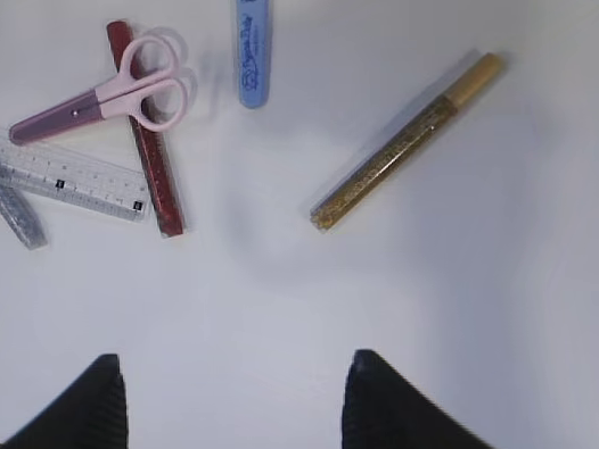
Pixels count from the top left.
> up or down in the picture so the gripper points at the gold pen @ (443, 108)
up
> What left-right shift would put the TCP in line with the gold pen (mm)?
118 right
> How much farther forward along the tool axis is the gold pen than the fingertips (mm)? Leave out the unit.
204
